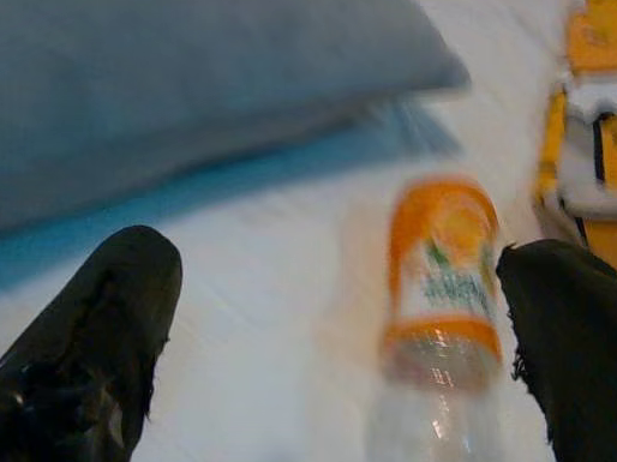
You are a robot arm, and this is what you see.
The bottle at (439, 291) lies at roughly 23 cm from the camera.
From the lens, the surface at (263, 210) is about 30 cm away.
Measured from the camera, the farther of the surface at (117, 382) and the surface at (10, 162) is the surface at (10, 162).
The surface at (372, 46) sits 27 cm from the camera.
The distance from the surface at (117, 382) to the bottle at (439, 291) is 18 cm.
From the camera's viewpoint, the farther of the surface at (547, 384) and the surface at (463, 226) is the surface at (463, 226).
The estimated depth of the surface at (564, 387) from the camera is 8 cm.
